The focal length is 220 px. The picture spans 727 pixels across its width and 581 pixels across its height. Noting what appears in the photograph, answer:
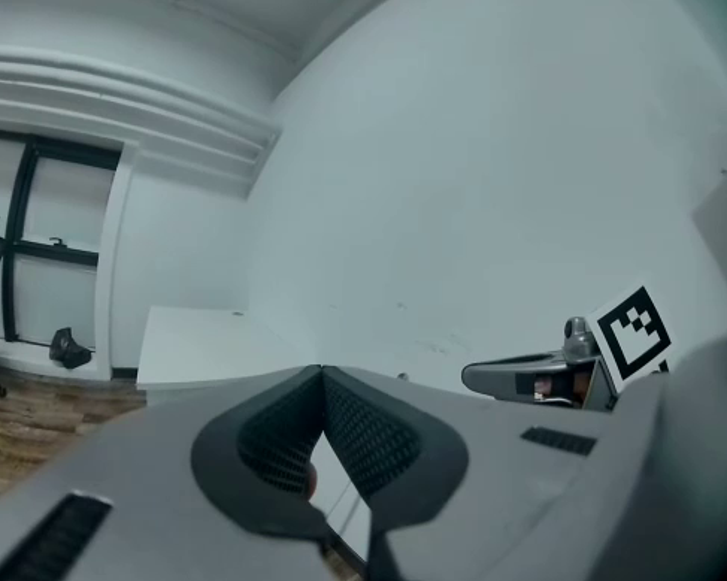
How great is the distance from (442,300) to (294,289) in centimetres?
67.8

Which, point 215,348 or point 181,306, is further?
point 181,306

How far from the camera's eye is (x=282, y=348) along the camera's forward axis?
950 millimetres

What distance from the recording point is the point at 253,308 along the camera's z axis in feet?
4.405

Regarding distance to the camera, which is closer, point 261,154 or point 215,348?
point 215,348

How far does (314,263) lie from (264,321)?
54.4 centimetres

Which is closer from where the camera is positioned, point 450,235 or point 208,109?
point 450,235

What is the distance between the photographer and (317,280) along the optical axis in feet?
2.927

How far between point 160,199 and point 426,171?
1.797 metres

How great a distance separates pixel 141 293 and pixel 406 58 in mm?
2150

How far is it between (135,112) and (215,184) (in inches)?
34.21

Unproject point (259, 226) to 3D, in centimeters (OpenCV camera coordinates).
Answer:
(-70.3, -42.8, 137.6)

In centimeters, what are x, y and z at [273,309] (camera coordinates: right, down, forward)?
(-46.8, 11.2, 113.9)

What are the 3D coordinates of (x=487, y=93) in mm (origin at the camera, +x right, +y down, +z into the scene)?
(359, -502, 447)

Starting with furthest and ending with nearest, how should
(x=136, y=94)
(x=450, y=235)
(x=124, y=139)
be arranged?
(x=124, y=139) > (x=136, y=94) > (x=450, y=235)

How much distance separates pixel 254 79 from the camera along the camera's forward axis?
1.322 meters

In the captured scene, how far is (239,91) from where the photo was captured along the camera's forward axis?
1.268 m

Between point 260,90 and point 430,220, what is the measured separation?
206.4 centimetres

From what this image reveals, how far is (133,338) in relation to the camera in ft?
3.956

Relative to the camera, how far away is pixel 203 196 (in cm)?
140.0

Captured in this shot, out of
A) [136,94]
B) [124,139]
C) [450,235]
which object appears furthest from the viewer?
[124,139]

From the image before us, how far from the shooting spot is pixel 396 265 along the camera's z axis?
65.0 cm

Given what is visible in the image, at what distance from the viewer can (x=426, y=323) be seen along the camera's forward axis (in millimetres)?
584
